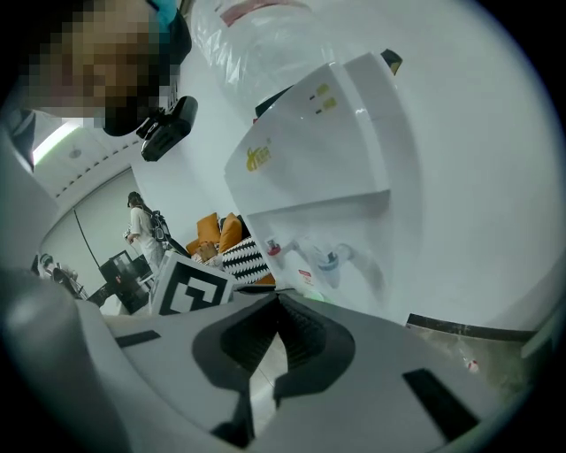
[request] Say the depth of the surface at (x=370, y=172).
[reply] 0.078 meters
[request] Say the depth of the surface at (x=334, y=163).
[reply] 0.092 meters
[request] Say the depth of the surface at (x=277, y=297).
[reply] 0.101 meters
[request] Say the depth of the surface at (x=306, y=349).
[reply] 0.067 meters
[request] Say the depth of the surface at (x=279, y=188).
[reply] 0.149 meters
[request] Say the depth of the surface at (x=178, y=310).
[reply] 0.084 meters
